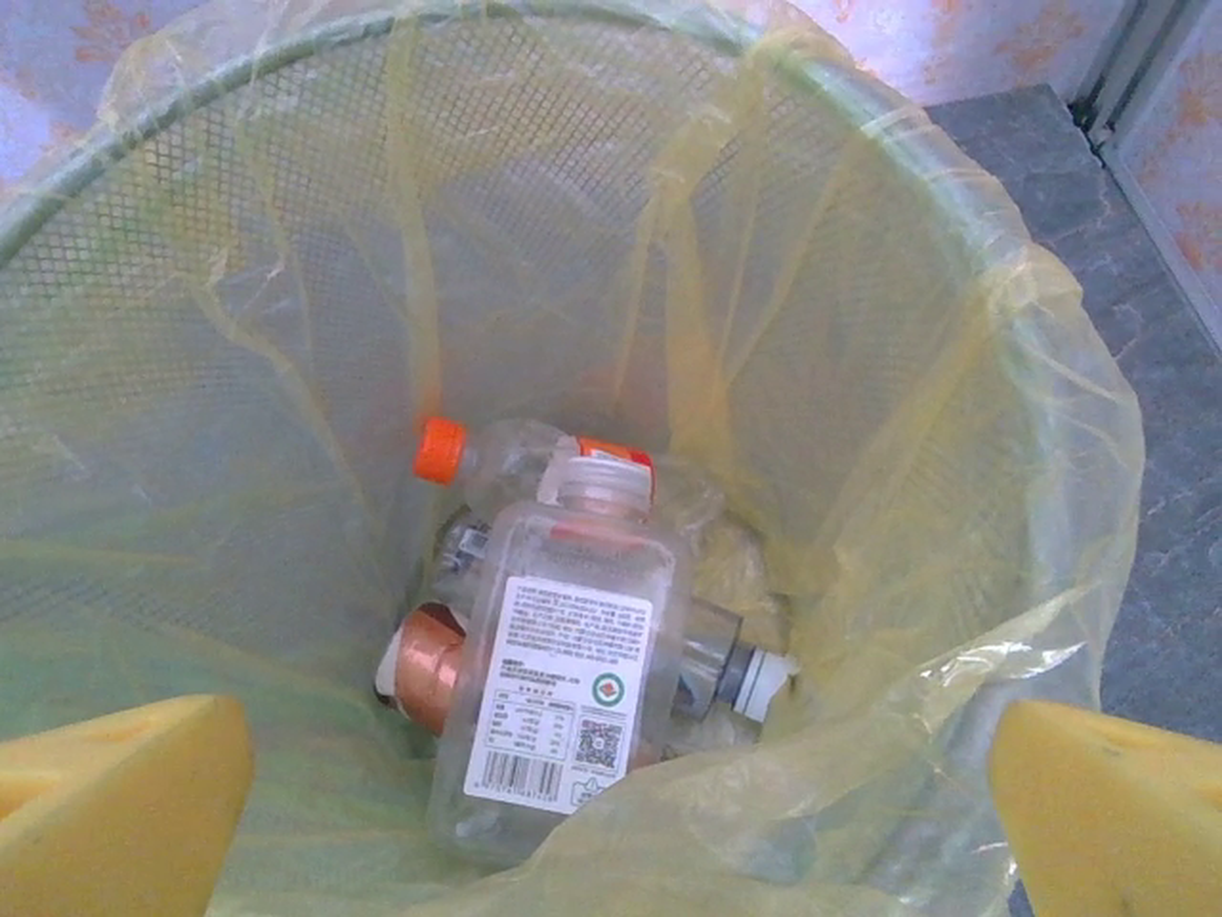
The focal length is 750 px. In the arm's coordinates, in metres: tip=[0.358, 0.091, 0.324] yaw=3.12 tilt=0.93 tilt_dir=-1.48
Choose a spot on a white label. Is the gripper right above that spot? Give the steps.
White label: pixel (566, 673)
Spot straight below the gripper: (660, 762)
Gap right in the picture ≈ -0.050 m
Gap up in the picture ≈ 0.042 m
Picture right, in the arm's axes = (cos(yaw), sin(yaw)) = (cos(3.12), sin(3.12)) = (-1.000, 0.022)
Picture up, in the arm's axes = (-sin(yaw), cos(yaw)) = (-0.022, -1.000)
Move = gap right · picture right + gap up · picture up = -0.050 · (-1.000, 0.022) + 0.042 · (-0.022, -1.000) = (0.049, -0.043) m
New position = tip + move = (0.358, 0.091) + (0.049, -0.043) = (0.407, 0.048) m
Distance to move = √(0.049² + (-0.043)²) = 0.065 m
Lined up (within 0.02 m)? 0.065 ≥ 0.02, so no
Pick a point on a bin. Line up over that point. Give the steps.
Bin: pixel (646, 224)
Spot straight below the gripper: (660, 762)
Gap right in the picture ≈ -0.006 m
Gap up in the picture ≈ 0.174 m
Picture right, in the arm's axes = (cos(yaw), sin(yaw)) = (cos(3.12), sin(3.12)) = (-1.000, 0.022)
Picture up, in the arm's axes = (-sin(yaw), cos(yaw)) = (-0.022, -1.000)
Move = gap right · picture right + gap up · picture up = -0.006 · (-1.000, 0.022) + 0.174 · (-0.022, -1.000) = (0.002, -0.174) m
New position = tip + move = (0.358, 0.091) + (0.002, -0.174) = (0.360, -0.083) m
Distance to move = √(0.002² + (-0.174)²) = 0.174 m
Lined up before the move (within 0.02 m)? 0.174 ≥ 0.02, so no
